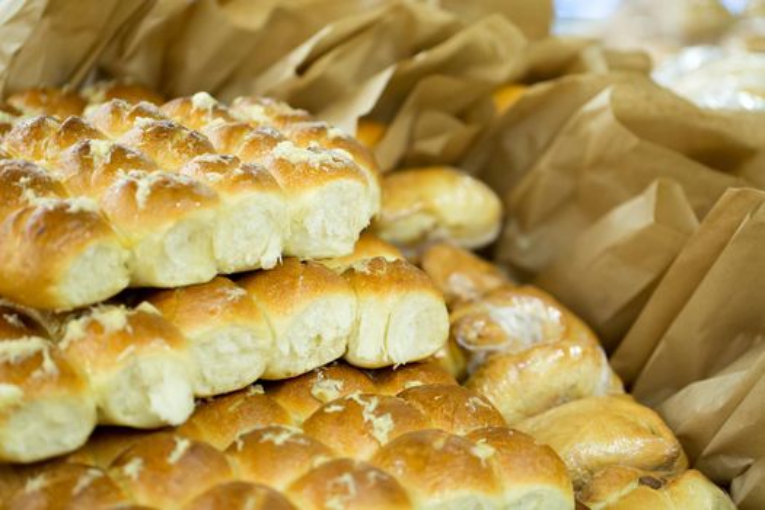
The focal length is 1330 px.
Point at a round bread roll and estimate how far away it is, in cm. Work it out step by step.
Location: (606, 436)
Edge pixels: (516, 424), (681, 448)
Apparent size = sqrt((681 - 516)^2 + (448 - 424)^2) = 167 px
Actual size ≈ 10.0 cm
Depth = focal length * actual size / apparent size = 1330 * 10.0 / 167 = 79.6 cm
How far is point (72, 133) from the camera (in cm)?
74.0
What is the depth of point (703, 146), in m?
0.975
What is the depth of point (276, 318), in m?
0.716
